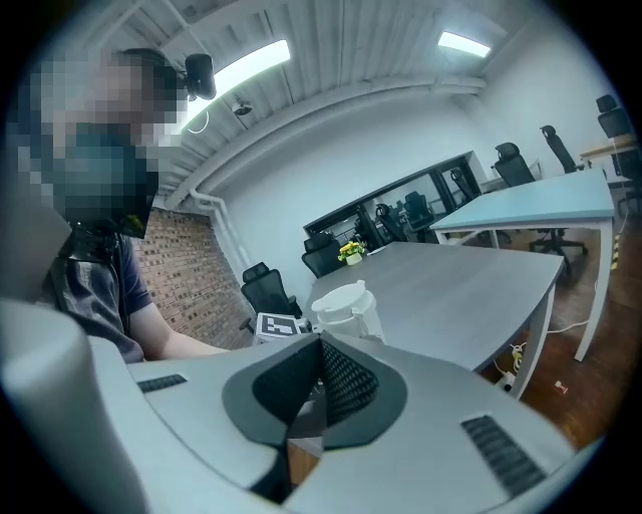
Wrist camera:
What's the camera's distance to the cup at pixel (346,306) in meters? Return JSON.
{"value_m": 0.19}
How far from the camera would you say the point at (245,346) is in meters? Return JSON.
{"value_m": 1.71}
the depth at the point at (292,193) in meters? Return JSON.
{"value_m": 2.07}
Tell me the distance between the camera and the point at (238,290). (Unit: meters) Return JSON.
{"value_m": 2.17}
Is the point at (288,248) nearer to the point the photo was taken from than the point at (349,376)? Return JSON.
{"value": false}
